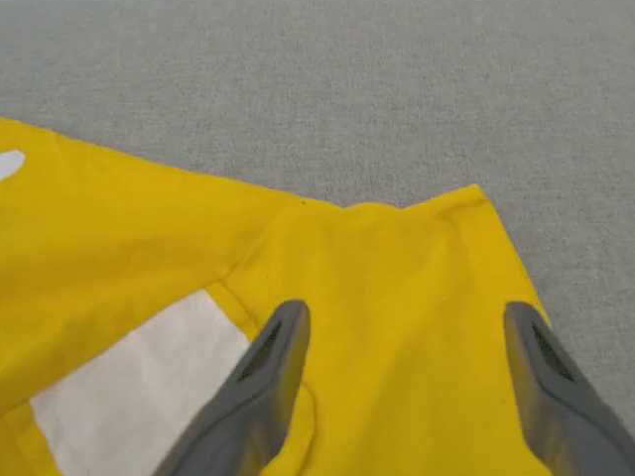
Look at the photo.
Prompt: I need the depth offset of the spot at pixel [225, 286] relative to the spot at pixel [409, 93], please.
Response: I'd say -6.8 centimeters.

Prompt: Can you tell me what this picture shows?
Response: A robot gripper is held over a piece of yellow fabric, possibly a garment, with whitish patches, lying on a plain grey surface.

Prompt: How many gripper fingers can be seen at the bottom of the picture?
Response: Two

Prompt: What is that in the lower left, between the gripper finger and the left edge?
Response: A pale, whitish patch on the fabric

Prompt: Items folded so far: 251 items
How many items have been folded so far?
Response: So far, 251 items have been folded.

